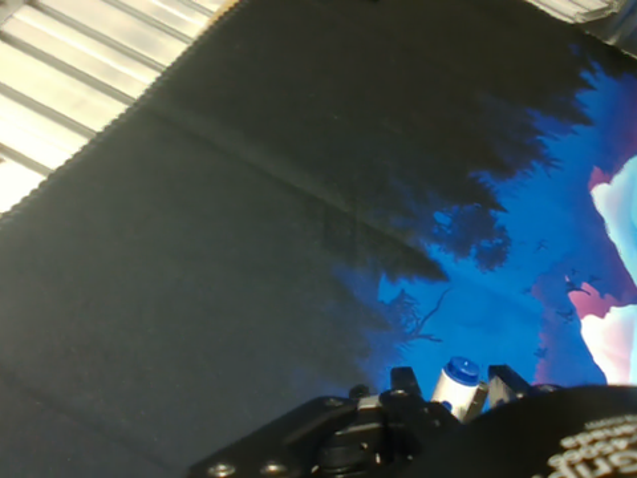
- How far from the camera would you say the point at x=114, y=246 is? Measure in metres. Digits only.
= 0.381
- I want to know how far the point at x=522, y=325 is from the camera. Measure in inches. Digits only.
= 16.8
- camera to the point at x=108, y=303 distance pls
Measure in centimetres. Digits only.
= 35.8
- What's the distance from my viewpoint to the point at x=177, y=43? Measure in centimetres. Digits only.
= 51.2
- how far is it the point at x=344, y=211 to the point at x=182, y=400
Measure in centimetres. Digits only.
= 18.2
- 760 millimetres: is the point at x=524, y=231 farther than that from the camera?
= no
